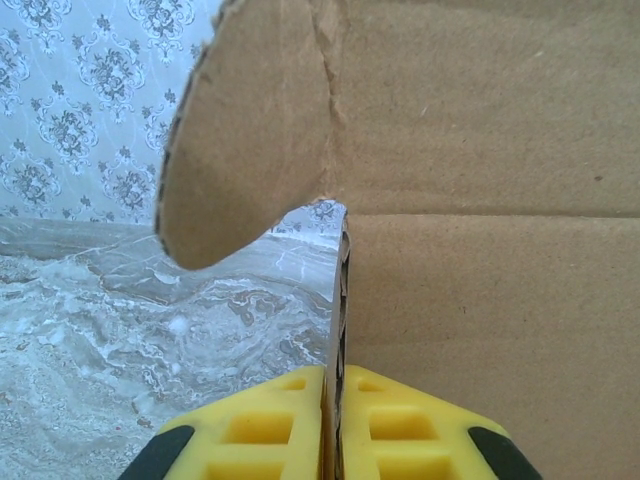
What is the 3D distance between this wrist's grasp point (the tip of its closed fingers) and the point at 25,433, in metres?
0.246

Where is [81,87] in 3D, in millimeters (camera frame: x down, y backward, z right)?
(-161, -408, -256)

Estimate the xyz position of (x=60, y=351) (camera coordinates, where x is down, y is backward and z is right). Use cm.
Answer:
(8.3, -29.1, -19.8)

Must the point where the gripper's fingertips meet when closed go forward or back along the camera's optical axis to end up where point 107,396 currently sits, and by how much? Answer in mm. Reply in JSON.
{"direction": "forward", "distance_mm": 169}

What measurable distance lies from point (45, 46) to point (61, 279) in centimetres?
23.4

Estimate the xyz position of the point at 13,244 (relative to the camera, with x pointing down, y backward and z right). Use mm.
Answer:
(4, -407, -327)

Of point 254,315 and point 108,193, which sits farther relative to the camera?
point 108,193

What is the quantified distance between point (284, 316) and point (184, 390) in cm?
10.4

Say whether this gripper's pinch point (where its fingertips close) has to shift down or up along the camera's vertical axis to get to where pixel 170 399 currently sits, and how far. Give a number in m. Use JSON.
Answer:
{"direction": "down", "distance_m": 0.073}

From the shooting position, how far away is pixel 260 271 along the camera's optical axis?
0.401 meters

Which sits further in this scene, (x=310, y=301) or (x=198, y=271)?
(x=198, y=271)

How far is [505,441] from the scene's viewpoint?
59mm

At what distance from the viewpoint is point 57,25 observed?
380 millimetres

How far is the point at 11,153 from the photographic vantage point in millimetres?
440

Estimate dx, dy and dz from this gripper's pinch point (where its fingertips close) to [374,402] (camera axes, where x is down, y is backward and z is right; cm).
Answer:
(-0.6, 2.2, 0.8)

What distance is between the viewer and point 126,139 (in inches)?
17.19

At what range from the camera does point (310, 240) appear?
464mm

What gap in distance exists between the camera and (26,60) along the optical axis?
394 millimetres

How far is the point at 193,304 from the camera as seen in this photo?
0.349 metres

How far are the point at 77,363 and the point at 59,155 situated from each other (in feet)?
0.899

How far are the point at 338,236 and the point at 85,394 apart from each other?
300 mm

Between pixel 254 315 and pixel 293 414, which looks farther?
pixel 254 315

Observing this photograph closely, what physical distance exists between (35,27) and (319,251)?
0.360 meters

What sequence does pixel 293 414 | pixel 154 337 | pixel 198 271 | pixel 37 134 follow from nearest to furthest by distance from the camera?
pixel 293 414, pixel 154 337, pixel 198 271, pixel 37 134

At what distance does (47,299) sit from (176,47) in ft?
0.881

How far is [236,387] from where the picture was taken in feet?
0.909

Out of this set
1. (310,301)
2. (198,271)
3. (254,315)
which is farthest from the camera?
(198,271)
